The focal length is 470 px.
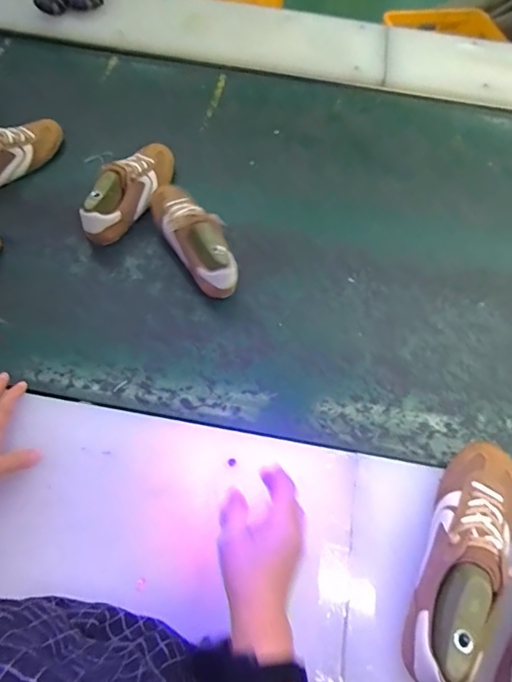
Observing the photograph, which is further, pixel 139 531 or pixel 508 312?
pixel 508 312

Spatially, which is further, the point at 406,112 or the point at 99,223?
the point at 406,112

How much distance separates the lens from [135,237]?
0.82 m

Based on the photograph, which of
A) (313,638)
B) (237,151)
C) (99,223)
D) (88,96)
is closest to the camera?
(313,638)

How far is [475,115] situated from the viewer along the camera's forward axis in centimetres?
101.9

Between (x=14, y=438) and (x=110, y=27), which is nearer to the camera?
(x=14, y=438)

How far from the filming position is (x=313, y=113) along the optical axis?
98.8cm

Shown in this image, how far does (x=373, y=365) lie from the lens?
0.72 m

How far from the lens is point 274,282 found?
31.10 inches

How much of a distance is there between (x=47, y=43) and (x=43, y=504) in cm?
110.0

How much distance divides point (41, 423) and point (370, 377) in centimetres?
45.0

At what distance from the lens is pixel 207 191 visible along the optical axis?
99.1 cm

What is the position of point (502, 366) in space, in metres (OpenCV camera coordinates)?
(0.385, 0.039, 0.727)

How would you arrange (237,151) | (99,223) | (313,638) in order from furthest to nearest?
(237,151) > (99,223) > (313,638)

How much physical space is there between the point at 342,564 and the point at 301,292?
406mm

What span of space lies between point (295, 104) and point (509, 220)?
511 mm

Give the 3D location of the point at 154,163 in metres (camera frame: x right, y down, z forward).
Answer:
(-0.185, -0.327, 0.844)

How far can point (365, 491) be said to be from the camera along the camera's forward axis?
0.58 meters

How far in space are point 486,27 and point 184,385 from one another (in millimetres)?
1858

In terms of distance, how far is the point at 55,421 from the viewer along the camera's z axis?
1.995 feet

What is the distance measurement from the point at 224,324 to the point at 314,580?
373 mm

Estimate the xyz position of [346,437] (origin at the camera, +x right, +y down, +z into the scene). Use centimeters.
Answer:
(12.4, 12.8, 64.7)

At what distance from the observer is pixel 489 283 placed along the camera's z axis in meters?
0.81
